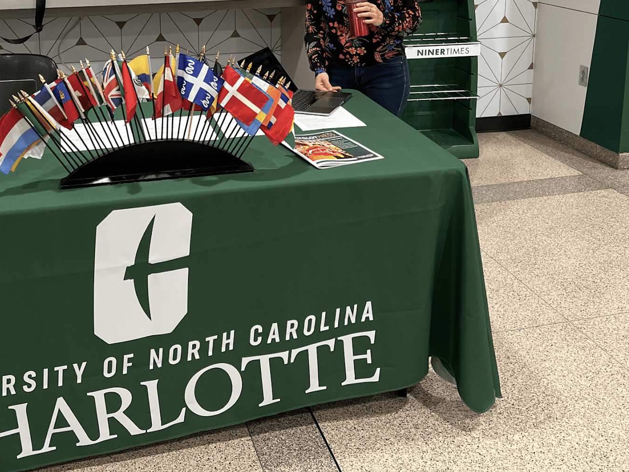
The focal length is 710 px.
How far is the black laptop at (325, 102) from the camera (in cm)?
250.0
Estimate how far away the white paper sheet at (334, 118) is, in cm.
232.6
